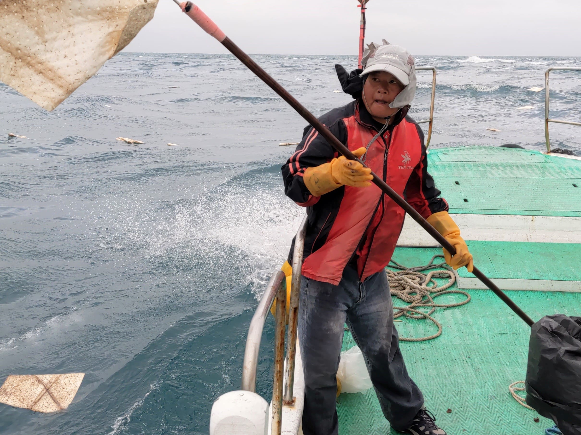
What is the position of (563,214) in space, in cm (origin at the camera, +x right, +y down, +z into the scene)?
(275, -3, 606)

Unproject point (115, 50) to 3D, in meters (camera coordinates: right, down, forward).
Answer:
(-0.53, -0.51, 1.69)

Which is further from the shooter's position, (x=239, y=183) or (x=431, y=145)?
(x=431, y=145)

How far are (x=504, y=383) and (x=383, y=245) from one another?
68.6 inches

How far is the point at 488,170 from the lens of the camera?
7.89 meters

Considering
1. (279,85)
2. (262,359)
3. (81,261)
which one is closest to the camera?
(279,85)

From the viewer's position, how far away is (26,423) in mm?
4931

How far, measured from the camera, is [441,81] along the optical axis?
4284 cm

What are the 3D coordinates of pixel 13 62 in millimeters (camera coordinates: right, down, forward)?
(-841, -470, 1668)

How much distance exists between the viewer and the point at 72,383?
5426 millimetres

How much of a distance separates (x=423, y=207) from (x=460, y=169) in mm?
5275

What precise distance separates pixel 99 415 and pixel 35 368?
1122mm

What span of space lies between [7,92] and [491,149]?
2939 cm

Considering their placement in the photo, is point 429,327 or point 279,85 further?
point 429,327

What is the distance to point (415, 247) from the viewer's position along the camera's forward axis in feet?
19.5

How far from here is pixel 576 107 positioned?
27.1 meters

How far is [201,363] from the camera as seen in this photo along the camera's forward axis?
6.17 metres

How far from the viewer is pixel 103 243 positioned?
367 inches

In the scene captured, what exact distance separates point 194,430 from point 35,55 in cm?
415

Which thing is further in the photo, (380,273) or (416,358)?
(416,358)

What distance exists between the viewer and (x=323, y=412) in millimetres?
2651

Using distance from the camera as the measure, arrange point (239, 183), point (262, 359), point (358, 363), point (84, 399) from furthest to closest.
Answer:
point (239, 183)
point (262, 359)
point (84, 399)
point (358, 363)

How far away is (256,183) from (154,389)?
759 centimetres
